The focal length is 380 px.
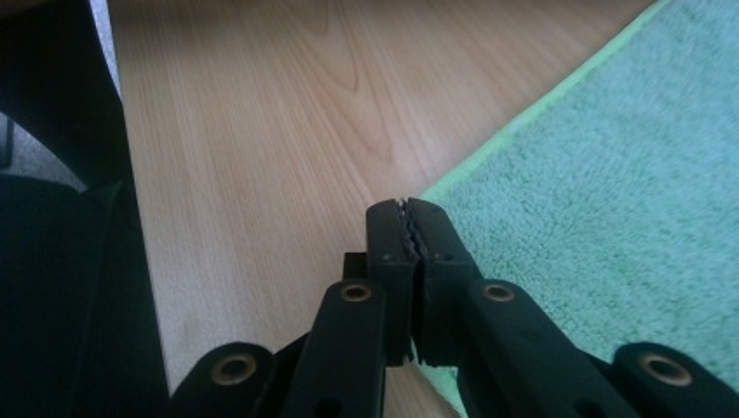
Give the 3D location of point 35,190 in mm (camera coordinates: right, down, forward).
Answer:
(-159, -9, 180)

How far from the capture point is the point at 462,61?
0.566 ft

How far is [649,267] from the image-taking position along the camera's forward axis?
0.422 ft

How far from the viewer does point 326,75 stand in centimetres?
17.4

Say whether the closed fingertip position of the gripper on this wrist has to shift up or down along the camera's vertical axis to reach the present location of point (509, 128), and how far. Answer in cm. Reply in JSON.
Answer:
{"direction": "up", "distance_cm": 4.0}

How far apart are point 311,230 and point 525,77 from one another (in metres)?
0.115

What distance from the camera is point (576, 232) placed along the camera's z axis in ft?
0.443

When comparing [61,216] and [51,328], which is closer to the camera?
[51,328]

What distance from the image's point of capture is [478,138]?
6.07 inches

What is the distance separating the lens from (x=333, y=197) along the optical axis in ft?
0.483

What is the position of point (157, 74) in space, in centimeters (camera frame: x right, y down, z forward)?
(-10.2, -6.5, 18.1)

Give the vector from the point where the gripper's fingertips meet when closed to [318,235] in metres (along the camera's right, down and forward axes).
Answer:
(-0.028, 0.004, 0.029)

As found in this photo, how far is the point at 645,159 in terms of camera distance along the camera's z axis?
14.6 centimetres

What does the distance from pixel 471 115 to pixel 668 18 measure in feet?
0.362

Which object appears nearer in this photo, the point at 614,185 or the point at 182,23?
the point at 614,185

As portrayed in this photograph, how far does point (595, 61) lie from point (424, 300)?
153 mm

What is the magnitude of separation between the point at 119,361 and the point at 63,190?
0.310 ft

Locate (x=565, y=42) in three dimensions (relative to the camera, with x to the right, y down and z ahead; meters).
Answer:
(0.091, -0.077, 0.174)

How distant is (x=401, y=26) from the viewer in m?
0.184

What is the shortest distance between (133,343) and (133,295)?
0.061 ft

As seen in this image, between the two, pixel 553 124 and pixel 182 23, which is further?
pixel 182 23

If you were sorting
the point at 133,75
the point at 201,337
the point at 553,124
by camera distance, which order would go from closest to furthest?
the point at 201,337 < the point at 553,124 < the point at 133,75

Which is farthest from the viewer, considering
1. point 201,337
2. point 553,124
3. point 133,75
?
point 133,75

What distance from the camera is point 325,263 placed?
13.6 cm

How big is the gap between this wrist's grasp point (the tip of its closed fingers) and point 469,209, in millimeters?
41

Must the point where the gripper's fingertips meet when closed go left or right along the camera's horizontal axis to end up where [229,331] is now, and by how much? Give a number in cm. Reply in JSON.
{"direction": "left", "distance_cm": 5.6}

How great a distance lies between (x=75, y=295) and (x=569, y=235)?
190mm
